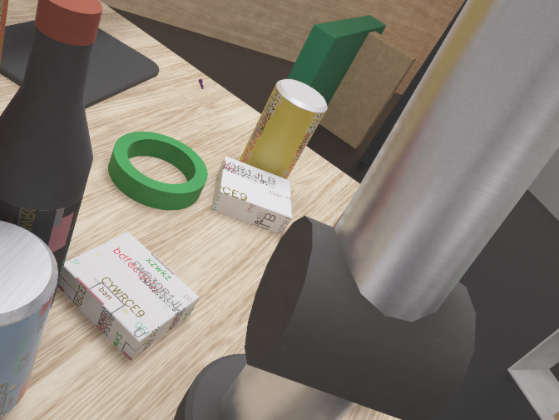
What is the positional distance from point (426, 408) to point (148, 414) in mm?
194

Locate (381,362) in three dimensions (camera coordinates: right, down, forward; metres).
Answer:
(0.048, 0.072, 0.242)

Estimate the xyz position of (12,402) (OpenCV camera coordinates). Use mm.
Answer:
(-163, 118, 298)

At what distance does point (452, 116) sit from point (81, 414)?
290mm

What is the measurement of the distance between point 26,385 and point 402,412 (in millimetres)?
225

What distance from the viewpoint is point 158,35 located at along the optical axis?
2616 mm

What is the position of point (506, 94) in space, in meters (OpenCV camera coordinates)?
(0.087, -0.045, 0.202)

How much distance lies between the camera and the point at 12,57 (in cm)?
58.4

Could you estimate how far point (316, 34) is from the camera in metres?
2.035

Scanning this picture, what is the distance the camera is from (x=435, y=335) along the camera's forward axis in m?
0.247

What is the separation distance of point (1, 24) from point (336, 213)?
0.447m

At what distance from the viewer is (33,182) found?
0.899 feet

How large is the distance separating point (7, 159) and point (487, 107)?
0.786 feet

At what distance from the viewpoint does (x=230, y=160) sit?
1.941ft

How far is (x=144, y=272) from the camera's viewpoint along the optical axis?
1.335 ft

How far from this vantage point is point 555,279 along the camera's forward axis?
2482 mm

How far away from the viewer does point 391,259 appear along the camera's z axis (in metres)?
0.233
